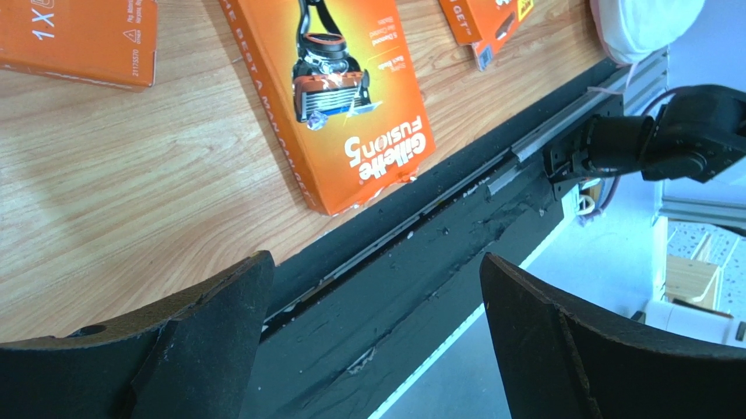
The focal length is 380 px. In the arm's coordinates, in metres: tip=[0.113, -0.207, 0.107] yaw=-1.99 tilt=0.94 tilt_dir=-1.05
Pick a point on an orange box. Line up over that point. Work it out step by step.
Orange box: pixel (81, 41)
Spot straight below the gripper: (270, 222)
Gap right in the picture ≈ -0.084 m
Gap up in the picture ≈ 0.084 m
Picture right, in the arm's axes = (cos(yaw), sin(yaw)) = (cos(-1.99), sin(-1.99)) = (-0.407, -0.913)
Picture up, in the arm's axes = (-sin(yaw), cos(yaw)) = (0.913, -0.407)
Move = gap right * picture right + gap up * picture up = -0.084 * (-0.407, -0.913) + 0.084 * (0.913, -0.407) = (0.111, 0.043) m
Goal = tip + move = (0.113, -0.207) + (0.111, 0.043) = (0.224, -0.164) m
Distance to move = sqrt(0.111^2 + 0.043^2) = 0.119 m
Already lined up (within 0.02 m)? 0.119 >= 0.02, so no
